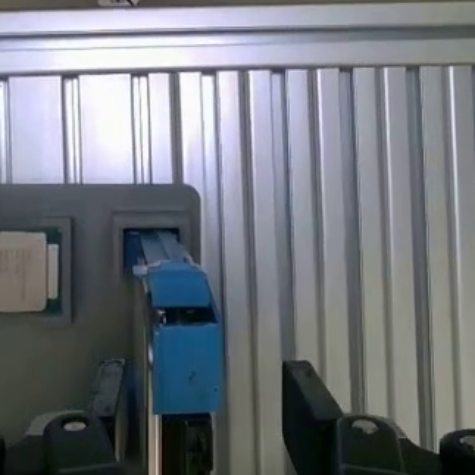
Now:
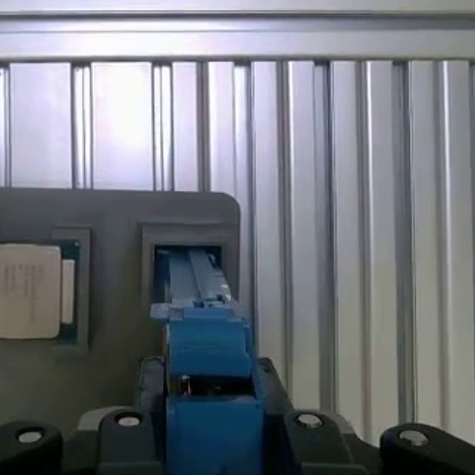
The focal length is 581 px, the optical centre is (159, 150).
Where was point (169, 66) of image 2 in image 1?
[146, 77]
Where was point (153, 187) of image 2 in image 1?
[134, 181]
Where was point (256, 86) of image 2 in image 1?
[222, 94]
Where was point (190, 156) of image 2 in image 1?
[165, 155]
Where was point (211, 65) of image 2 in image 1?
[183, 75]
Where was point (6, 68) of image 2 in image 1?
[6, 81]
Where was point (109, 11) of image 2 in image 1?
[92, 30]
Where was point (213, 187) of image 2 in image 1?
[185, 180]
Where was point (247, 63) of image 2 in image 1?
[215, 74]
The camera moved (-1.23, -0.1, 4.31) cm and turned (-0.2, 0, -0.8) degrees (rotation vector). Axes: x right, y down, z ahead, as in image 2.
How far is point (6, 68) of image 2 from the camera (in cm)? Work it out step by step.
Same point in image 1: (6, 81)
Lens distortion: small
With the camera's turn undone = (6, 81) rotated by (0.2, 0, 0.8) degrees = (7, 77)
Parallax in y = 77 - 68 = 9 px, too small to triangulate
Depth by eye: about 28.3 cm
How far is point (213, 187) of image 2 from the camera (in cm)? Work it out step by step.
Same point in image 1: (185, 180)
Lens distortion: small
With the camera's turn undone = (185, 180) rotated by (0.2, 0, 0.8) degrees = (185, 178)
Parallax in x = 185 - 213 = -28 px
Pixels from centre = 185 - 159 = 26 px
Depth = (focal length * move right - pixels from centre * move ahead) / parallax = (581 * (-1.23) - 26 * 4.31) / (-28) = (-714.63 - 112.06) / (-28) = -826.69 / (-28) = 29.5 cm
